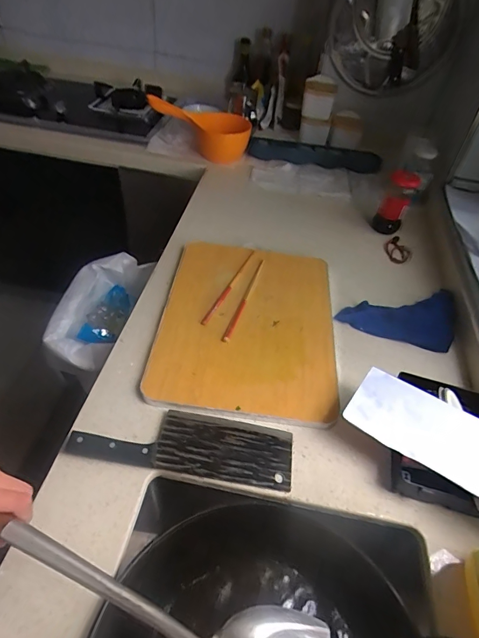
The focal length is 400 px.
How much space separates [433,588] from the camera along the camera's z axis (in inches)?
18.44

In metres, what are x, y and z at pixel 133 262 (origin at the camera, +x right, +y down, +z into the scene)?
(-0.237, -0.127, 0.902)

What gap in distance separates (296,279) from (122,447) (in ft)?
1.459

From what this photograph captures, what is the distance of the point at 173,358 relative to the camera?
0.636 metres

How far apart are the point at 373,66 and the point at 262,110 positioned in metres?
0.374

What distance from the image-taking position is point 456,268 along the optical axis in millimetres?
847

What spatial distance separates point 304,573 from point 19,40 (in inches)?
74.14

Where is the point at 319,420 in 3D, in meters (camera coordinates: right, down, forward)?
(0.116, 0.147, 0.584)

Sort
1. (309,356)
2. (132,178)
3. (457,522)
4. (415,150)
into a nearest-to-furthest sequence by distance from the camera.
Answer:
1. (457,522)
2. (309,356)
3. (415,150)
4. (132,178)

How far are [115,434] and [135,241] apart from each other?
111.3 centimetres

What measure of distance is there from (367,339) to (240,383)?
260mm

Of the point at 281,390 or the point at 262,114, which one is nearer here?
the point at 281,390

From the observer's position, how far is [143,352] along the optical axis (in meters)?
0.658

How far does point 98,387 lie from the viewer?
1.968 ft

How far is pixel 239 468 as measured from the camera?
530 mm

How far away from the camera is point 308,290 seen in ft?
2.523

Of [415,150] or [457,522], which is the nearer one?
[457,522]

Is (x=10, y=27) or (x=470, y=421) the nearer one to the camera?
(x=470, y=421)

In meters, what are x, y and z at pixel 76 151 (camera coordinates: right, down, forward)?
(-0.494, -0.507, 1.218)

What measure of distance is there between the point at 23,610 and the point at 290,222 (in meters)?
0.916

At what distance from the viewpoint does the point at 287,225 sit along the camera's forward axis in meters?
1.051

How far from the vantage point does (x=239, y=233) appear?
3.599ft

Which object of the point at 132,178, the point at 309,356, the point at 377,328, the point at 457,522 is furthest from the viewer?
the point at 132,178
